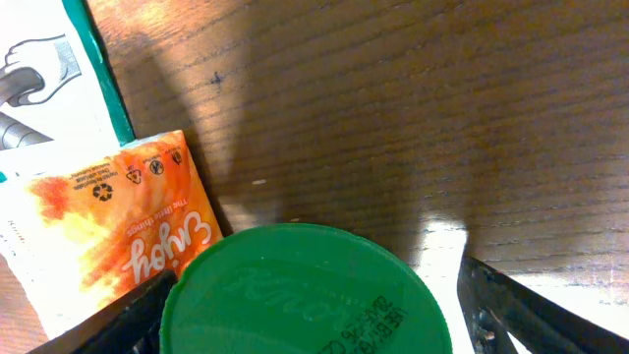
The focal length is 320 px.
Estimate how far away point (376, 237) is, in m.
0.10
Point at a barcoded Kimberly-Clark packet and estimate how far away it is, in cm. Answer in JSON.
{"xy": [110, 222], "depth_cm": 8.3}
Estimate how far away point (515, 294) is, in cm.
6.8
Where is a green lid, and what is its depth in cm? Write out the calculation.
Location: (296, 289)
Edge pixels: (173, 289), (428, 289)
Span in pixels = 428 - 173 = 255 px
True span ≈ 5.8 cm
Distance = focal length × true span / span in pixels = 320 × 5.8 / 255 = 7.3 cm
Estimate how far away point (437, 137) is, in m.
0.08
